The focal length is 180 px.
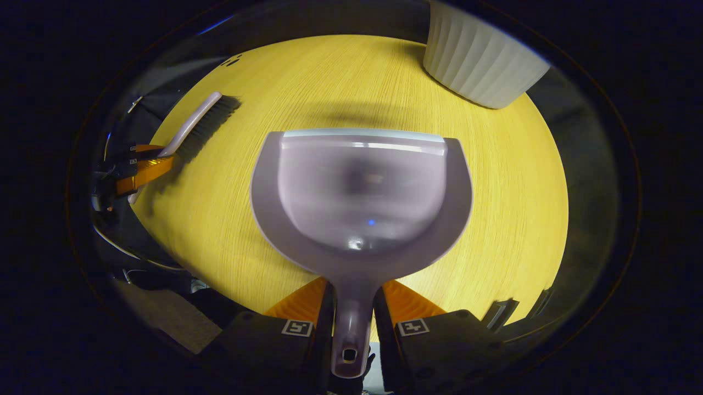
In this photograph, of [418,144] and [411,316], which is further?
[418,144]

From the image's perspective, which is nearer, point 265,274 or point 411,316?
point 411,316

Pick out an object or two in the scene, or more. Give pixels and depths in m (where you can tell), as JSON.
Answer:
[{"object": "broom", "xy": [200, 123]}, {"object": "matching dustpan", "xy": [363, 191], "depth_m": 0.161}]

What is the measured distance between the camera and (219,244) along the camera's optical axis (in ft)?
0.553

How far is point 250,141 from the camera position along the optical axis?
0.188m

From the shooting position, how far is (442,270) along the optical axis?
153mm

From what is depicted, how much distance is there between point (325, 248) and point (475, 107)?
0.306m

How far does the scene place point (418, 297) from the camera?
0.095 meters

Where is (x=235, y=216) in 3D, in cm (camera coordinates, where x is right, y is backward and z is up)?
(-13.8, -17.3, -1.9)

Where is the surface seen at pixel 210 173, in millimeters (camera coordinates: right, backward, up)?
(-202, -185, 46)

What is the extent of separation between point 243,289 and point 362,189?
19.9cm

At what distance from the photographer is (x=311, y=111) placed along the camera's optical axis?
193 mm

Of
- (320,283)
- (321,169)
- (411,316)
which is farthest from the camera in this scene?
(321,169)

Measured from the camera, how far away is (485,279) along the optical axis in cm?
14.6

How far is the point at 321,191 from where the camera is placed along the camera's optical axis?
163 millimetres

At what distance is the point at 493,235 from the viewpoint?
0.152 metres

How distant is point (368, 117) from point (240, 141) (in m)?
0.173

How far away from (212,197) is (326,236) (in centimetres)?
17.0
